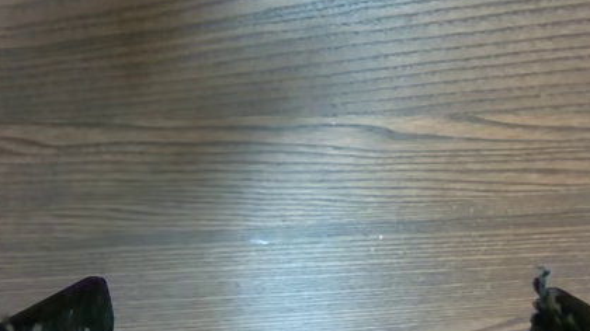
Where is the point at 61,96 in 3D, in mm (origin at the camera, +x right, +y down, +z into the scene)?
(-126, -38, 255)

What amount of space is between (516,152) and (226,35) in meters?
0.20

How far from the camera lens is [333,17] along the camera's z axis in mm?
250

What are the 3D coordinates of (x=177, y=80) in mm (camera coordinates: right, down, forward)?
(-64, -47, 256)

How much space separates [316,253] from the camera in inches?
12.10

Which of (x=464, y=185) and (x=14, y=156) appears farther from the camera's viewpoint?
(x=464, y=185)

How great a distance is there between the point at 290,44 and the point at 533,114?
163 millimetres

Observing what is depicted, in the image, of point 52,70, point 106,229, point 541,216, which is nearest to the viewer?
point 52,70

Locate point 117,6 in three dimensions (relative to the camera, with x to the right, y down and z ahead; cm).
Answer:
(-9.2, -8.3, 24.0)

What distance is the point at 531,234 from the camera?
0.32 m

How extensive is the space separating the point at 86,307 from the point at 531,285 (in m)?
0.34

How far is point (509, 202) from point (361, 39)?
6.11 inches

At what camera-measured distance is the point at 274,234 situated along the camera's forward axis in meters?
0.30

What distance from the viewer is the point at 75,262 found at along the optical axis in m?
0.29

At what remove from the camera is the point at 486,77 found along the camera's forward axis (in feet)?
0.89

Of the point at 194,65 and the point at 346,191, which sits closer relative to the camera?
the point at 194,65

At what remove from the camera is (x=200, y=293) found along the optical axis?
31.1 centimetres

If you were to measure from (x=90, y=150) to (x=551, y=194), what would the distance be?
299 millimetres

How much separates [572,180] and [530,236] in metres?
0.05

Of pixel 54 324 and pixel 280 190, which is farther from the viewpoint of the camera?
pixel 280 190

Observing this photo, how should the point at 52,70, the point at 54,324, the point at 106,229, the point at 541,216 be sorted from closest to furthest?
the point at 54,324, the point at 52,70, the point at 106,229, the point at 541,216

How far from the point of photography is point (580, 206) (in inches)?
12.32

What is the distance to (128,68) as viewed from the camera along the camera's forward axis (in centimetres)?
25.2
